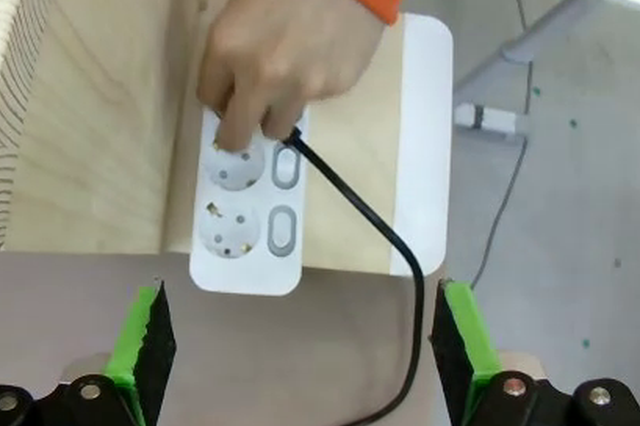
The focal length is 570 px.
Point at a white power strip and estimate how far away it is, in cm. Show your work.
Location: (252, 190)
Opposite edges: (196, 199), (302, 208)
Size in the image = √((302 - 196)² + (208 - 199)²) = 106 px
Real size ≈ 6.6 cm
Depth = focal length × real size / size in the image = 570 × 6.6 / 106 = 35.5 cm
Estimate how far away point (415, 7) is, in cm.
147.1
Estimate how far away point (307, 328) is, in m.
0.423
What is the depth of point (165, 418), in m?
0.399
